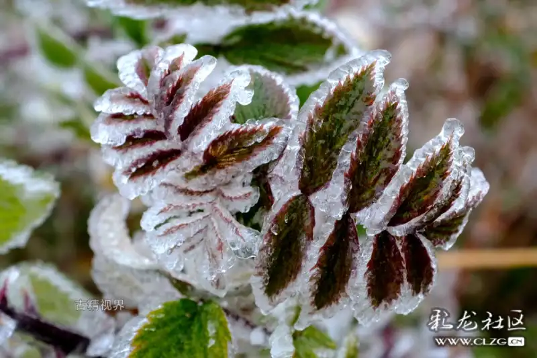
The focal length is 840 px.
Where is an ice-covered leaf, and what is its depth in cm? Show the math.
Location: (286, 46)
Edge pixels: (199, 43), (357, 51)
Span in the image = √((357 − 199)² + (51 − 43)²) = 158 px
Real span ≈ 4.0 cm
Depth = focal length × real span ÷ span in the image = 840 × 4.0 ÷ 158 = 21.3 cm
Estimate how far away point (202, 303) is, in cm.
18.5
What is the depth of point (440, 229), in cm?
16.7
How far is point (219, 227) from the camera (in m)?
0.16
